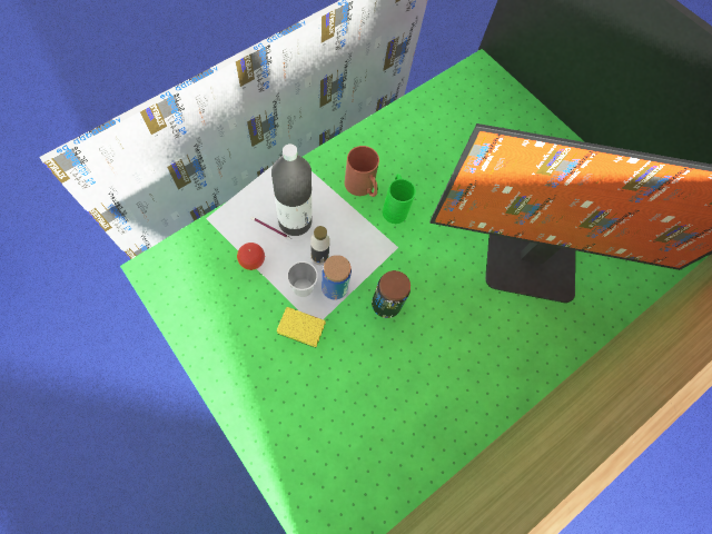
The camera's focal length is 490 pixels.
In this picture, how far from the camera is the cup at x=302, y=278?
A) 558.0 centimetres
B) 120.4 centimetres
C) 259.2 centimetres
D) 1201.2 centimetres
B)
Between the sponge at x=300, y=327 and the cup at x=302, y=278, how far is it?
A) 13.3 centimetres
B) 3.8 centimetres
C) 7.1 centimetres
A)
Looking at this photo, what's the depth of the mug at x=401, y=193?
A) 208.9 centimetres
B) 126.2 centimetres
B)
